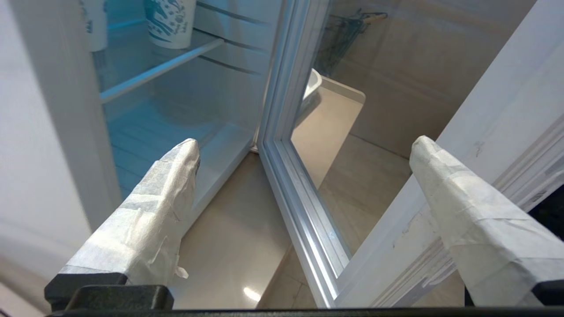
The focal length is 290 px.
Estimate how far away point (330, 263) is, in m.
0.39
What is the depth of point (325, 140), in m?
0.70
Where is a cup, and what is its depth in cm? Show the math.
Pixel: (170, 22)
Opposite edges: (147, 24), (193, 24)
Apparent span = 193 - 147 = 46 px
Actual span ≈ 5.5 cm
Distance from the camera = focal length · actual span / apparent span = 290 · 5.5 / 46 = 34.7 cm
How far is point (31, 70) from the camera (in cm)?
12.4
